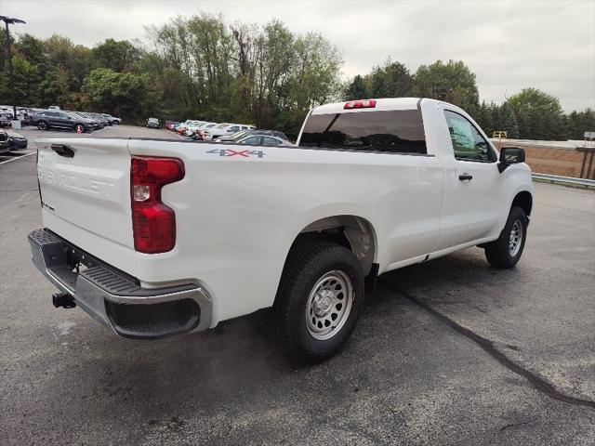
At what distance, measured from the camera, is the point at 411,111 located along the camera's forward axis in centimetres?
396

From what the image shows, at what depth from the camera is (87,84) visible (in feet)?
238

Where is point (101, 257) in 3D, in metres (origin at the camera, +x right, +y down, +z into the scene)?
(-1.14, 0.20, 2.41)

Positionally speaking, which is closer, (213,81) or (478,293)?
(478,293)

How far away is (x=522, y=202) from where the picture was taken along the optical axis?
5.58 meters

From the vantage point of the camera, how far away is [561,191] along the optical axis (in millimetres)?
16953

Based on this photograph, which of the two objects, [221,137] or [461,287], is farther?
[221,137]

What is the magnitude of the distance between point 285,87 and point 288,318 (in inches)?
2370

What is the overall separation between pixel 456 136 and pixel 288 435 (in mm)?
3256

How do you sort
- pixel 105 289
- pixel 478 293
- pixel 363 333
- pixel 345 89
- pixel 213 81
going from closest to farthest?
pixel 105 289, pixel 363 333, pixel 478 293, pixel 345 89, pixel 213 81

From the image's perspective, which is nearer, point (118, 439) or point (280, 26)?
point (118, 439)

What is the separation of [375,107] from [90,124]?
1473 inches

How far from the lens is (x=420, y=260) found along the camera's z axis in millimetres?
3916

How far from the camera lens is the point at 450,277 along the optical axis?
17.0 feet

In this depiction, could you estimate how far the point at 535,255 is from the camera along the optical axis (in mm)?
6453

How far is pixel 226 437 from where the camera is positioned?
2.29 m

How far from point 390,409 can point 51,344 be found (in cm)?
258

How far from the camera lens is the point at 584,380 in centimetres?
297

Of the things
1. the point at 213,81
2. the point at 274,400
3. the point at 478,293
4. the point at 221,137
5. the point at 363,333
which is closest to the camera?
the point at 274,400

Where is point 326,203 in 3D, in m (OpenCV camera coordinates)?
(0.20, -0.13, 2.76)

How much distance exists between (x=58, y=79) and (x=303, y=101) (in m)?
45.2

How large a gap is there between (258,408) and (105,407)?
0.93 m

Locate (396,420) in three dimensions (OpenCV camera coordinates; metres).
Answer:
(0.59, 1.18, 2.48)
